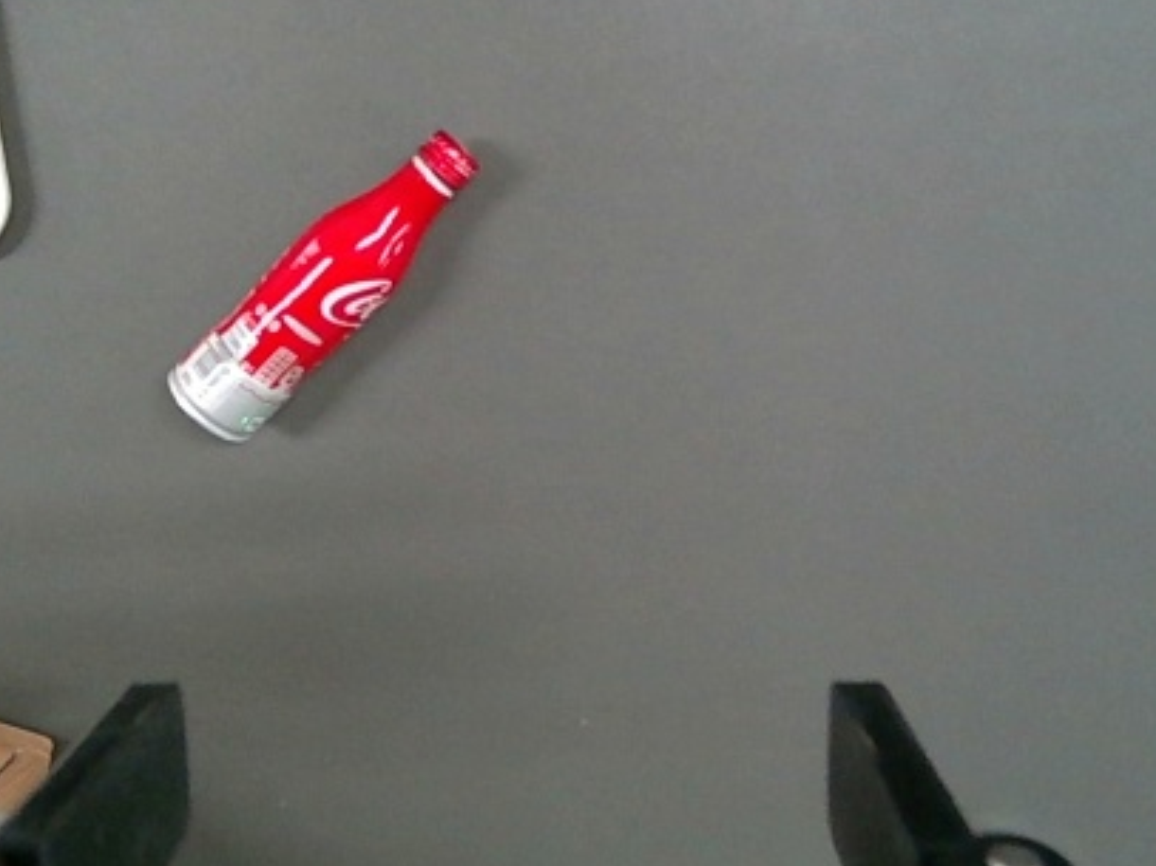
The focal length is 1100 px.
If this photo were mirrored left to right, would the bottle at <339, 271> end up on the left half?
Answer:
no
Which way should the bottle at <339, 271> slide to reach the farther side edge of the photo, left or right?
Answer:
right
